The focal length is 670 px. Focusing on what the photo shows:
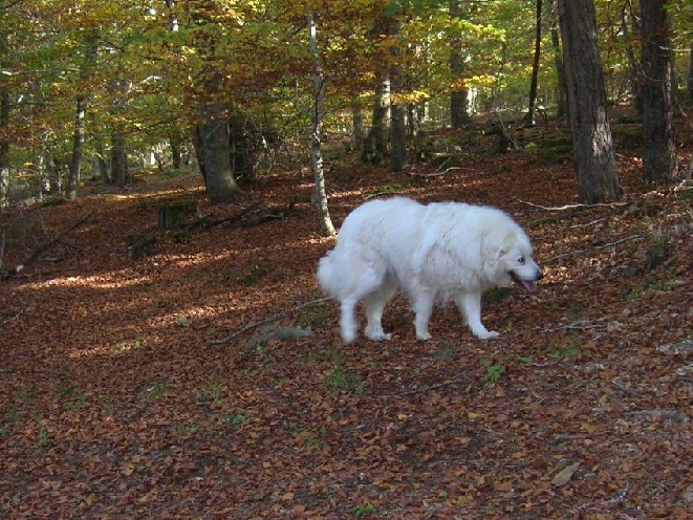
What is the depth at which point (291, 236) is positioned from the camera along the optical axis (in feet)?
45.8

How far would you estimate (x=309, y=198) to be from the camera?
17.2m

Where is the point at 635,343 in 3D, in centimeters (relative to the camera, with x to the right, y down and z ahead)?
(258, 74, 594)

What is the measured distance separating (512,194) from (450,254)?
7.23 metres

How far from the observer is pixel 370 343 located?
24.9 feet

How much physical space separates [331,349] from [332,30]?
688cm

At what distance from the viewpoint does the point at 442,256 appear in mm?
6899

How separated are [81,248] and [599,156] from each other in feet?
40.4

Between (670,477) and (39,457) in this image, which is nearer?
(670,477)

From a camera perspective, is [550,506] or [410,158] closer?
[550,506]

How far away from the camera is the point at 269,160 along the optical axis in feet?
65.8

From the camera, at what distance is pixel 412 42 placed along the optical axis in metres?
13.7

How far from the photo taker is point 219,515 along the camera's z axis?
4847 mm

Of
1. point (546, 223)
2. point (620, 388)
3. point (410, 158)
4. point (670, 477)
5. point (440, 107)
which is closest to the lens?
point (670, 477)

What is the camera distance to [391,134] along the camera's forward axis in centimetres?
1884

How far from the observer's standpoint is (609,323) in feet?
21.3

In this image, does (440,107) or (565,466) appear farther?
(440,107)

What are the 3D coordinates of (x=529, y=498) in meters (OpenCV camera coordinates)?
(1.14, 1.48, 4.12)

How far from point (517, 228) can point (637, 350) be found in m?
1.73

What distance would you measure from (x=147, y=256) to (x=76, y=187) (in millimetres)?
13167

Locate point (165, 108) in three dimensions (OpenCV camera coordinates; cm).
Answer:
(-451, -377, 1654)

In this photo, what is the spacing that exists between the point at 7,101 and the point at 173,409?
1747 cm

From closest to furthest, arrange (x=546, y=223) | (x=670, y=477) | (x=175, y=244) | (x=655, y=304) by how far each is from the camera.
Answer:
(x=670, y=477), (x=655, y=304), (x=546, y=223), (x=175, y=244)
